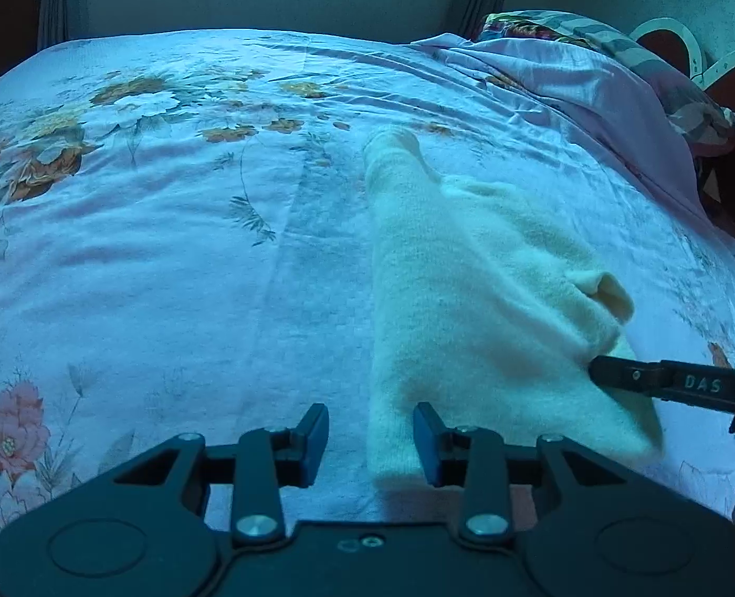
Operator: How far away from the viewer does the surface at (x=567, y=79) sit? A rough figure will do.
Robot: 66 centimeters.
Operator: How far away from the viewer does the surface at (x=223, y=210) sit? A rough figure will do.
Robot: 29 centimeters.
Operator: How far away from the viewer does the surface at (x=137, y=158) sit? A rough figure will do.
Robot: 31 centimeters.
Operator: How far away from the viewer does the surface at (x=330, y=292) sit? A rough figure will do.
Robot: 24 centimeters.
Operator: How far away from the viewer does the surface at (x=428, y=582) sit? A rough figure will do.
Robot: 5 centimeters.
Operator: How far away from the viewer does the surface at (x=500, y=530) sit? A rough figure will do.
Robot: 5 centimeters.
